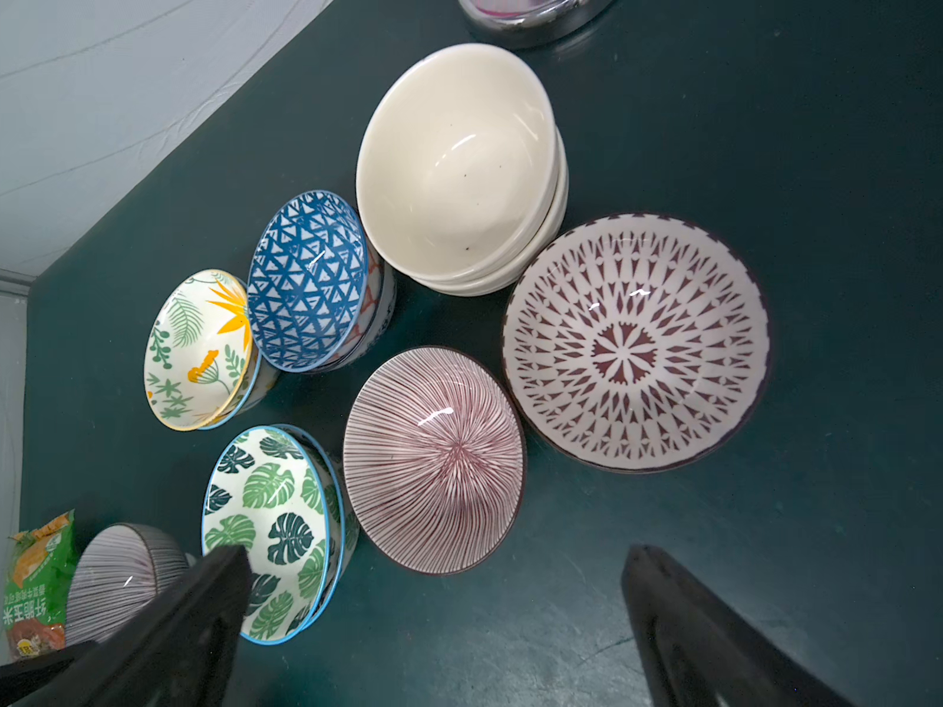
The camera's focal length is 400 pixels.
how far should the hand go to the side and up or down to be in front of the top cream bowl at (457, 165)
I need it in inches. 0.8 inches to the right and 2.8 inches up should do it.
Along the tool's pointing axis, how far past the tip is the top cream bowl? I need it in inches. That'd be 8.3 inches.
